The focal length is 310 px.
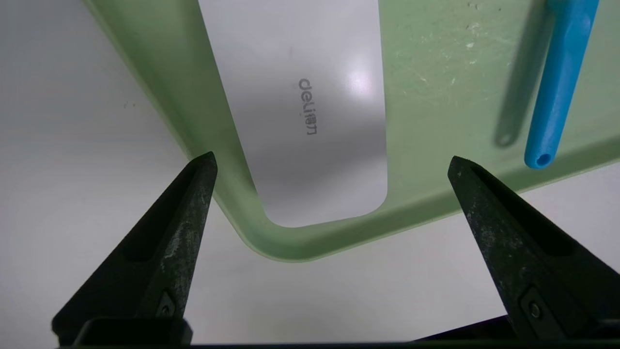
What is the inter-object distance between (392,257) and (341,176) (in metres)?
0.098

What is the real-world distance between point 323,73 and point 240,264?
0.142m

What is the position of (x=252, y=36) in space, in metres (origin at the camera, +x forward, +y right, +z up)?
(0.110, -0.020, 0.049)

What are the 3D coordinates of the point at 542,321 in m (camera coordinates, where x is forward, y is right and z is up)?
(0.073, 0.055, -0.034)

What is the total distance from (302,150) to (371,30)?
52mm

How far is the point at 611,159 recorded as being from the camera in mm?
173

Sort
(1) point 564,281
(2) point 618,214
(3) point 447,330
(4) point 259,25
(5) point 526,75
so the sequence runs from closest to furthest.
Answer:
(1) point 564,281
(4) point 259,25
(5) point 526,75
(2) point 618,214
(3) point 447,330

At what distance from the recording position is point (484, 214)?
3.86 inches

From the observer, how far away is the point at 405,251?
209 mm

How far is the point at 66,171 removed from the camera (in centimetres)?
16.7

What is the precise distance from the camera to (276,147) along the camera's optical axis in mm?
130

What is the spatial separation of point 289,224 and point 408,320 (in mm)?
154

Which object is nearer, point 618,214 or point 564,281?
point 564,281

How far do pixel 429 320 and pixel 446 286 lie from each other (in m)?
0.040

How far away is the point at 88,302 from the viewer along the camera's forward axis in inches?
2.56

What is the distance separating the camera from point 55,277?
204mm

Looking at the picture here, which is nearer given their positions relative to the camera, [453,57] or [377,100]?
[377,100]

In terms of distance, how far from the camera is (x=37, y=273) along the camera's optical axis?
0.662 feet

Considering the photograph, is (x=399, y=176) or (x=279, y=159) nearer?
(x=279, y=159)

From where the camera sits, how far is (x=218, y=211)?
0.607 ft

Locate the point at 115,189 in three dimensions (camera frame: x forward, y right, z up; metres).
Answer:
(0.174, -0.109, -0.007)

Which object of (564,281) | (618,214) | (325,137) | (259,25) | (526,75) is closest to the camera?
(564,281)

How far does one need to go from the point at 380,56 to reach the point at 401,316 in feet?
0.674
